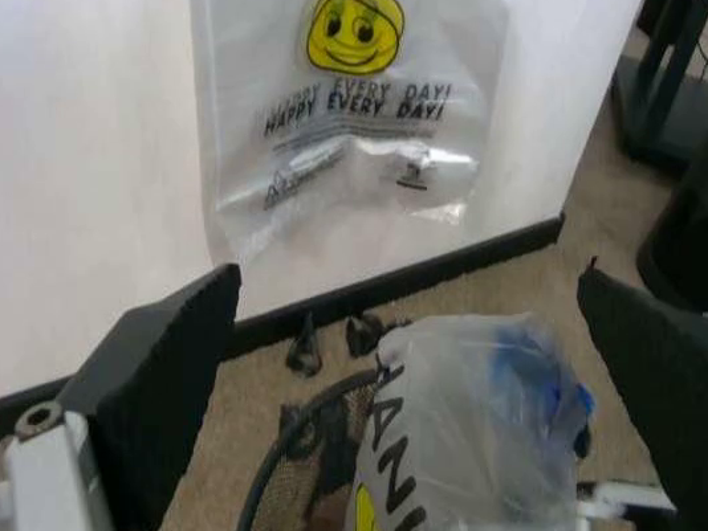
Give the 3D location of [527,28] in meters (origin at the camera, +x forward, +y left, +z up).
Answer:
(0.575, -0.235, 0.240)

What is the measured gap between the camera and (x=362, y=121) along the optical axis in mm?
499

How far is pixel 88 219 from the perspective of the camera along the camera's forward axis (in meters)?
0.461

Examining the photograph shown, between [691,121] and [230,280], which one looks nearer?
[230,280]

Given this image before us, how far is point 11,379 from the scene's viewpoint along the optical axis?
1.702 feet

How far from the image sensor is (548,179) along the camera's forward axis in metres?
0.769

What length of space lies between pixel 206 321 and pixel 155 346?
0.065ft

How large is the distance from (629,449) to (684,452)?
658 millimetres

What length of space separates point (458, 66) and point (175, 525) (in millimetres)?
510

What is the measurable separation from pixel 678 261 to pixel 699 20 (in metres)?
0.528

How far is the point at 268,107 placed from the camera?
42.5cm

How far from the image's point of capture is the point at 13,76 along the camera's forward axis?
1.233 feet

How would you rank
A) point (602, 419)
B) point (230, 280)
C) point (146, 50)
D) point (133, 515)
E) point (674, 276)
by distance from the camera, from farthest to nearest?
point (674, 276), point (602, 419), point (146, 50), point (230, 280), point (133, 515)

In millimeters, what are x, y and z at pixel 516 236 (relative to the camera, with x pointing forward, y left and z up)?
(814, -314, 41)

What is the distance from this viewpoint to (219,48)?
0.358 metres

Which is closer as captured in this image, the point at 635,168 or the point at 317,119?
the point at 317,119

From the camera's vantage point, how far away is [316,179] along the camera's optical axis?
509mm
